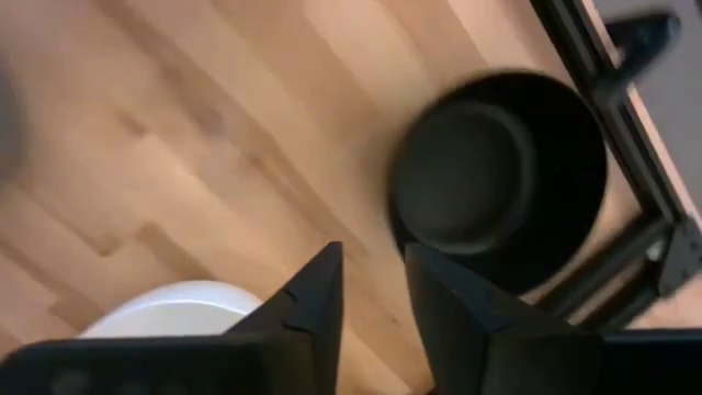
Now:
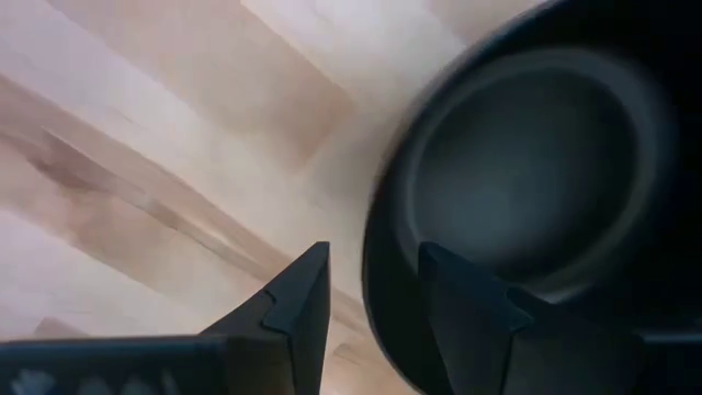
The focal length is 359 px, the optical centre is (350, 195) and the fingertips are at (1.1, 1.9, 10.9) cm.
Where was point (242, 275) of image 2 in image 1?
[294, 210]
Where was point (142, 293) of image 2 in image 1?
[226, 217]
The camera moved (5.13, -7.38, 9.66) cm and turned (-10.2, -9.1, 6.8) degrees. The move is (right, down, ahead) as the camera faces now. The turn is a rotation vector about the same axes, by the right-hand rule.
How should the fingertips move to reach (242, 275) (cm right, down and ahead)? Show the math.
In image 1: (294, 210)
Lens distortion: small
With the camera's turn undone = (294, 210) rotated by (10.2, 9.1, -6.8) degrees = (350, 149)
Parallax in y = 149 - 275 = -126 px
Pixels from centre = 149 - 195 = -46 px
Depth = (focal length * move down - pixels from centre * move ahead) / parallax = (359 * (-7.38) - (-46) * 9.66) / (-126) = (-2649.42 - (-444.36)) / (-126) = -2205.06 / (-126) = 17.5 cm
Right of the camera = (x - centre x) * depth / focal length = (242 - 350) * 17.5 / 359 = -5.3 cm
Down from the camera = (y - centre y) * depth / focal length = (275 - 195) * 17.5 / 359 = 3.9 cm
Offset = (right, down, depth) - fingertips = (-5.3, 3.9, 17.5) - (1.1, 1.9, 10.9) = (-6.4, 2.0, 6.6) cm
Would closing now pinch that exact spot? no
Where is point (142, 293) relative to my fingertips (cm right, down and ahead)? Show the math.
In image 1: (226, 217)
Lens distortion: small
With the camera's turn undone = (226, 217) rotated by (10.2, 9.1, -6.8) degrees = (286, 164)
Parallax in x = 286 - 142 = 144 px
Pixels from centre = 286 - 350 = -64 px
Depth = (focal length * move right - pixels from centre * move ahead) / parallax = (359 * 5.13 - (-64) * 9.66) / 144 = (1841.67 - (-618.24)) / 144 = 2459.91 / 144 = 17.1 cm
Right of the camera = (x - centre x) * depth / focal length = (142 - 350) * 17.1 / 359 = -9.9 cm
Down from the camera = (y - centre y) * depth / focal length = (293 - 195) * 17.1 / 359 = 4.7 cm
Offset = (right, down, depth) - fingertips = (-9.9, 4.7, 17.1) - (1.1, 1.9, 10.9) = (-11.0, 2.8, 6.2) cm
Would closing now pinch that exact spot? no
